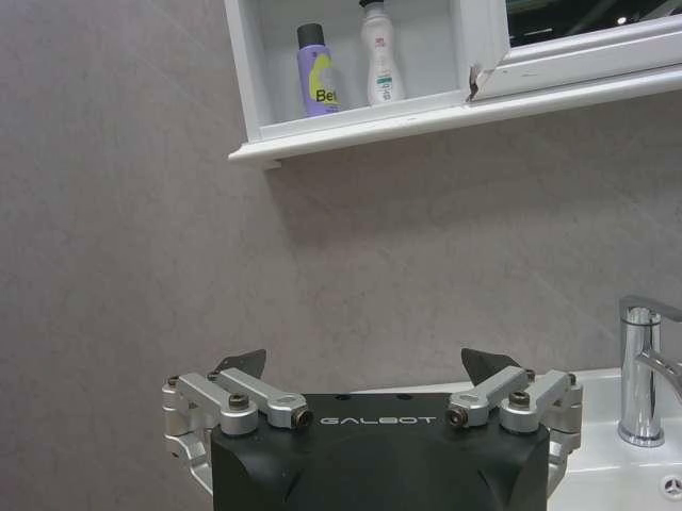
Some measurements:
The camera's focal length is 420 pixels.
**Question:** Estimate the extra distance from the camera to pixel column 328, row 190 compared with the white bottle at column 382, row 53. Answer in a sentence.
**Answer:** The range offset of pixel column 328, row 190 beyond the white bottle at column 382, row 53 is 89 mm.

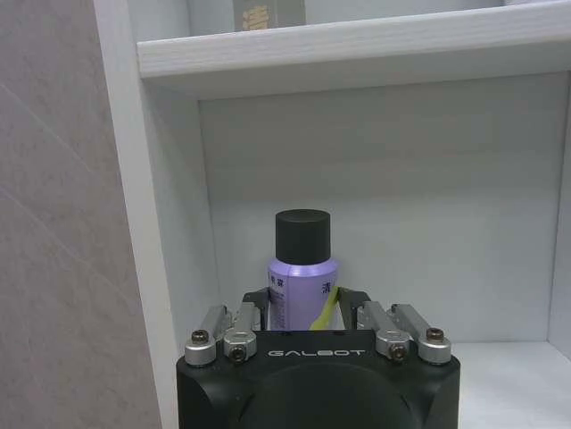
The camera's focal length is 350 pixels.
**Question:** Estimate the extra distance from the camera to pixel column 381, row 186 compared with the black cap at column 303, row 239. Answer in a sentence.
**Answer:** The range offset of pixel column 381, row 186 beyond the black cap at column 303, row 239 is 58 mm.

